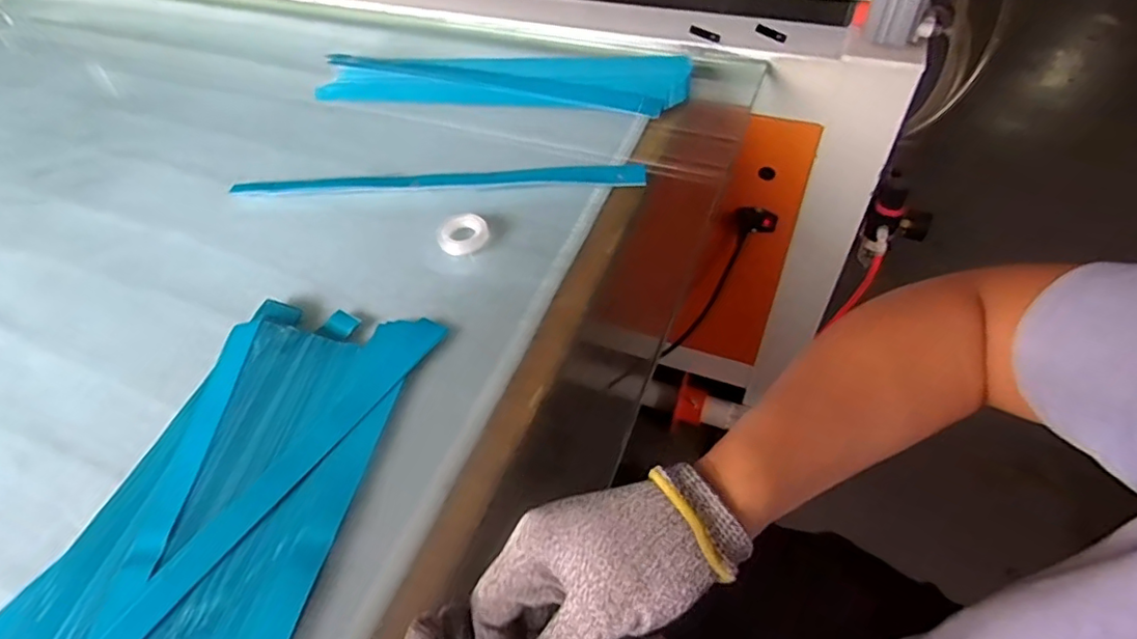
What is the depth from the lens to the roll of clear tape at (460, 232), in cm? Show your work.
Edge pixels: (436, 235), (490, 235)
Real size across the view ~ 4.7 cm
Size in pixels = 490 - 436 = 54 px
Focal length ~ 600 px
Depth = focal length * real size / size in pixels = 600 * 4.7 / 54 = 52.2 cm
